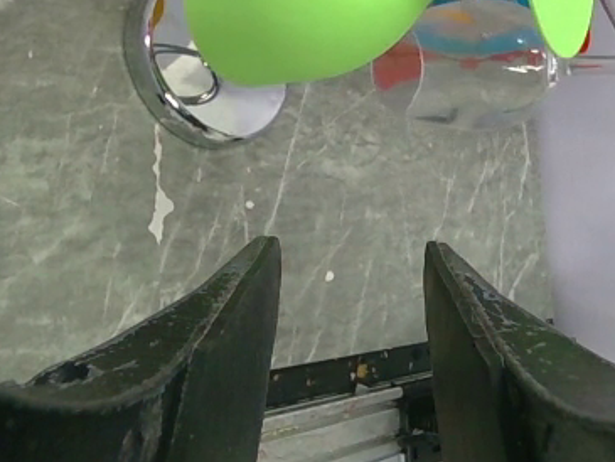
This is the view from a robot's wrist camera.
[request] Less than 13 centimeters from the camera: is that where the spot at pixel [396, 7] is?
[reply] no
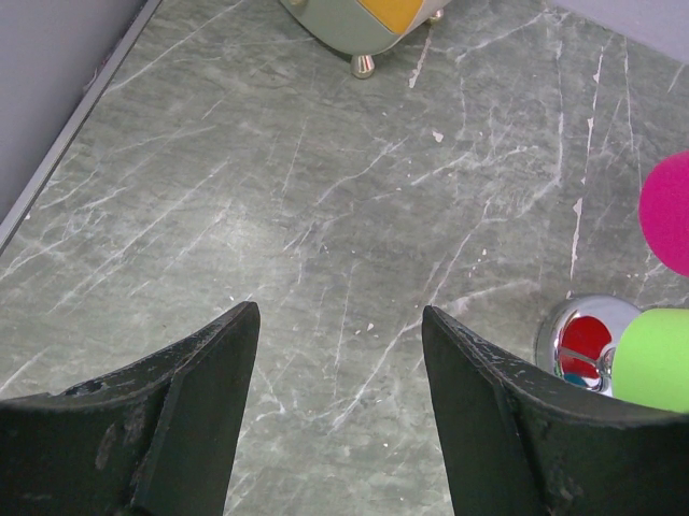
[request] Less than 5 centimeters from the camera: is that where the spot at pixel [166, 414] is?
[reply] no
